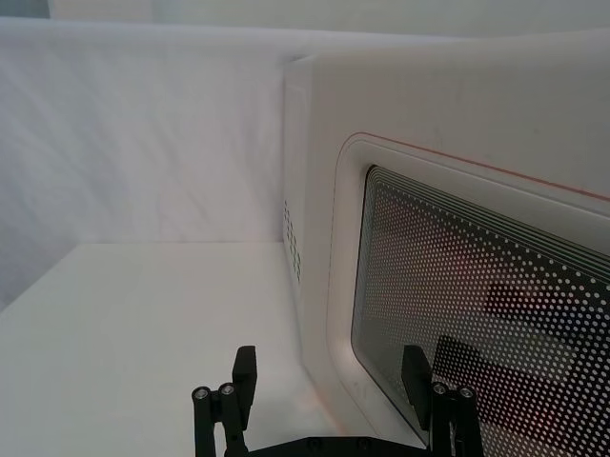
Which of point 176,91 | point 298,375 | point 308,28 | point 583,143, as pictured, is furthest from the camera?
point 308,28

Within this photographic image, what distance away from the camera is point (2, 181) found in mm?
490

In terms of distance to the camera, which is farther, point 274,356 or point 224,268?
point 224,268

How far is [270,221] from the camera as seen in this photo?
55.4 cm

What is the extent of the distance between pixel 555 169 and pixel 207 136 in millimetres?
456

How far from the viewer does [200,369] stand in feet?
1.080

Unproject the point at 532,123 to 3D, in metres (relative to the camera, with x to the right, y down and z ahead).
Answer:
(0.064, -0.030, 0.107)

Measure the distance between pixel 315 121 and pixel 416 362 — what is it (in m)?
0.151

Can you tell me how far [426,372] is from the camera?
0.161 metres

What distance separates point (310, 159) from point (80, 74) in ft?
1.216

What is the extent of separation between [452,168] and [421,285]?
0.060 metres

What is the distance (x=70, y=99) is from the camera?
46.2cm

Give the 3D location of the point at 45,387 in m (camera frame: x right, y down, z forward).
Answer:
(-0.212, 0.128, 0.301)

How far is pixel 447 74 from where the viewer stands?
0.441 feet

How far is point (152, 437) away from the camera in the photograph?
0.268 meters

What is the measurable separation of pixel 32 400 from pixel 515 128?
366 mm

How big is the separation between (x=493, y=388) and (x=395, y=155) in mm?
103

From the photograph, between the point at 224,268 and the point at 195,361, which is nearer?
the point at 195,361

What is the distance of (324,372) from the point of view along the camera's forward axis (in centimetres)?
30.7

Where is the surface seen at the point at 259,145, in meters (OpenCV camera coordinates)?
(-0.066, -0.113, 0.510)

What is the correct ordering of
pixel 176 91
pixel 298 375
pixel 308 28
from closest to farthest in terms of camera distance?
1. pixel 298 375
2. pixel 176 91
3. pixel 308 28

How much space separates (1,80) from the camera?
446mm

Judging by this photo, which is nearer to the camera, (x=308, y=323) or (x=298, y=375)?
(x=308, y=323)
